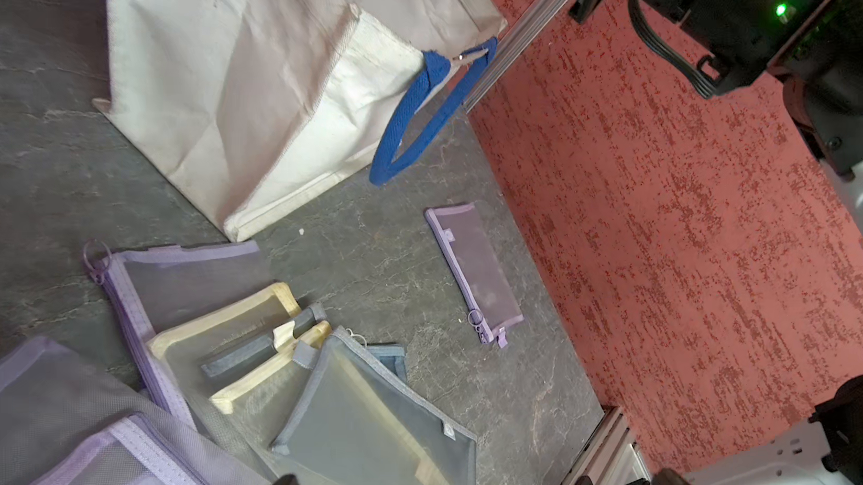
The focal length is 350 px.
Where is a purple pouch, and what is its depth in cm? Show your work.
Pixel: (493, 308)
Endpoints: (449, 206), (506, 343)
Size in the image = √((506 - 449)² + (343 - 206)²) = 148 px
Actual size ≈ 23.1 cm
Distance from the camera = focal length × actual size / size in the image = 350 × 23.1 / 148 = 54.6 cm
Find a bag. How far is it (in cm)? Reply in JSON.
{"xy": [263, 72], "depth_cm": 25.3}
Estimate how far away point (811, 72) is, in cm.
18.1
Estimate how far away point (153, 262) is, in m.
0.286
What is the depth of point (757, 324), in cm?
57.8
